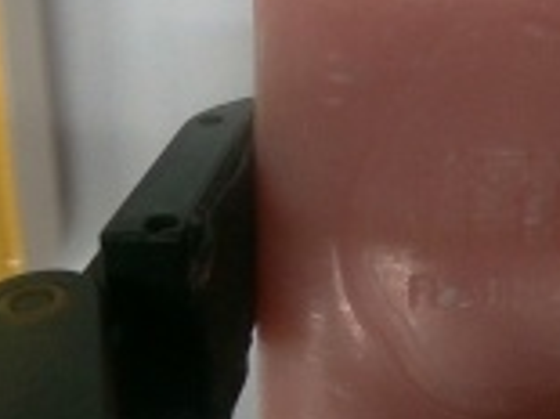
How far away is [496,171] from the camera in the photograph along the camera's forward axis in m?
0.07

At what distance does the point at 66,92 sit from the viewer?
178 mm

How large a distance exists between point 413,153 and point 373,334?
19mm

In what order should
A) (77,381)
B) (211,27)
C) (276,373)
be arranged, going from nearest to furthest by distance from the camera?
(77,381)
(276,373)
(211,27)

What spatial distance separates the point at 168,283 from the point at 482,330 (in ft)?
0.10

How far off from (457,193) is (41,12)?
0.416 ft

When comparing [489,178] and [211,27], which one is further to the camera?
[211,27]

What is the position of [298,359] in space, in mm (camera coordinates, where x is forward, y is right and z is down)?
(84, 2, 15)

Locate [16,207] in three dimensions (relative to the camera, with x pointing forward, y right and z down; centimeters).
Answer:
(15.5, -4.8, -0.1)

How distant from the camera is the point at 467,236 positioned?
75mm

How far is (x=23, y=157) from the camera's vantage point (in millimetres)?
158

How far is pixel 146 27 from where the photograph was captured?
172 millimetres

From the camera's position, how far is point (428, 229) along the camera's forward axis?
76 millimetres

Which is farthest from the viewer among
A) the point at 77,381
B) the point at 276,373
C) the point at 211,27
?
the point at 211,27

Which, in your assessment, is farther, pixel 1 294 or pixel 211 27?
pixel 211 27

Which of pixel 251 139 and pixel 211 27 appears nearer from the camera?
pixel 251 139

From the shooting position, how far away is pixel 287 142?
7.8cm

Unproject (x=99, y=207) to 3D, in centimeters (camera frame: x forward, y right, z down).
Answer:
(18.6, -4.0, -0.1)

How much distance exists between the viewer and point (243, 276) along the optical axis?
0.08 m

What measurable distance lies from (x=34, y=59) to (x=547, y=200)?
121 mm

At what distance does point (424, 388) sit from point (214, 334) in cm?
2.2

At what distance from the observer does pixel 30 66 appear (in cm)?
16.1
